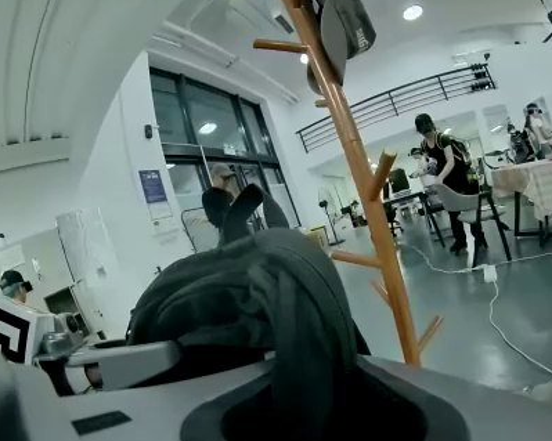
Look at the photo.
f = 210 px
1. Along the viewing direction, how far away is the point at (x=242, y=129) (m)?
Approximately 5.0 m.
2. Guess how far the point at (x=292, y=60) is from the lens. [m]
It's 4.8 m away.
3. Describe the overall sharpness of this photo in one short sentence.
The photo is somewhat soft and grainy, with little fine detail in the background.
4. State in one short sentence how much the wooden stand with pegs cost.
I can't tell what the wooden stand cost from the photo.
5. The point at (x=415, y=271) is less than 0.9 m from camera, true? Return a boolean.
False
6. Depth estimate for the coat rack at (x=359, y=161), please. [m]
The coat rack at (x=359, y=161) sits about 0.3 m away.
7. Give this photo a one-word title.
Workspace
